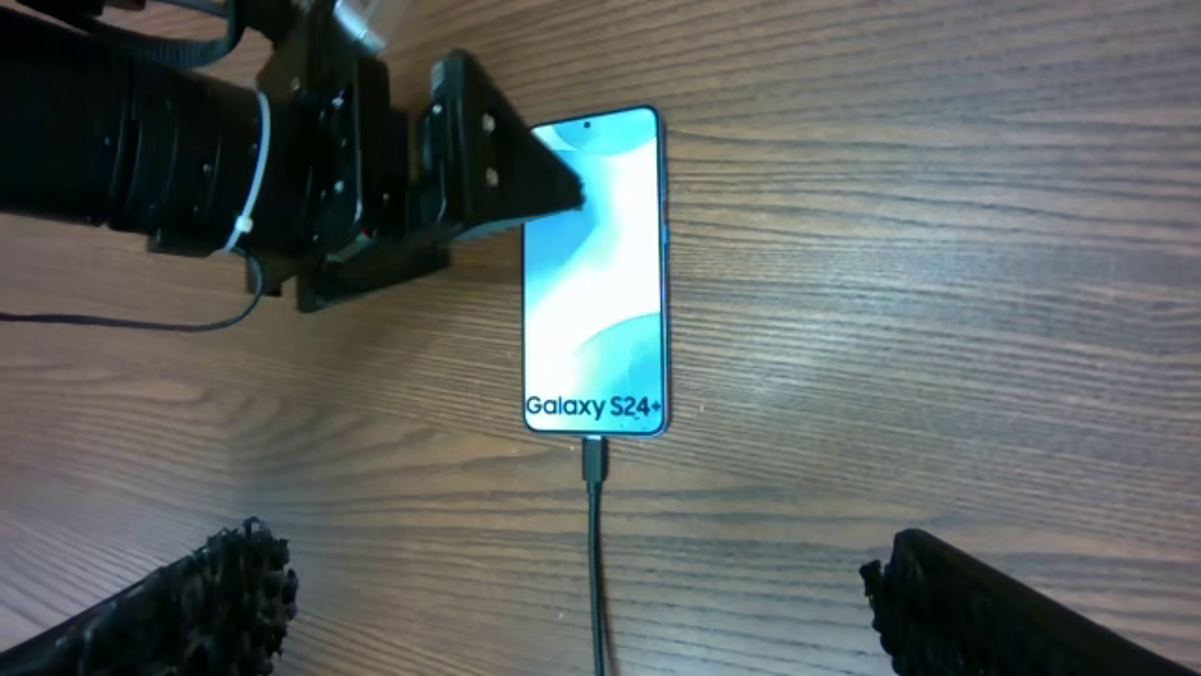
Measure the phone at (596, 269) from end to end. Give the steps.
Real size ≈ 15.8 cm
Opposite edges: (596, 115), (596, 434)
Apparent size = 434 - 115 = 319 px
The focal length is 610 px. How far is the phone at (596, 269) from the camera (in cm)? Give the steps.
Distance = focal length × real size / apparent size = 610 × 15.8 / 319 = 30.2 cm
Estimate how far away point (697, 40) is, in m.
0.295
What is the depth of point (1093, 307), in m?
0.232
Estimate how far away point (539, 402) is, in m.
0.307
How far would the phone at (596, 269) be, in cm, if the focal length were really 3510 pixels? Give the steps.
Distance = focal length × real size / apparent size = 3510 × 15.8 / 319 = 173.8 cm
